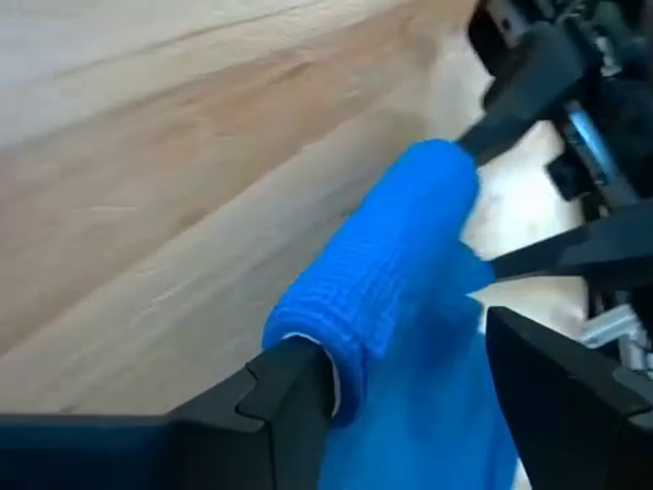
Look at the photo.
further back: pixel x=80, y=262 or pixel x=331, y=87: pixel x=331, y=87
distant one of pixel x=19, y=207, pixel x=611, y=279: pixel x=611, y=279
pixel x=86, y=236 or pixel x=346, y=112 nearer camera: pixel x=86, y=236
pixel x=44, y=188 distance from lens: 0.077 meters
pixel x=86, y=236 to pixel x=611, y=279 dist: 0.167 meters
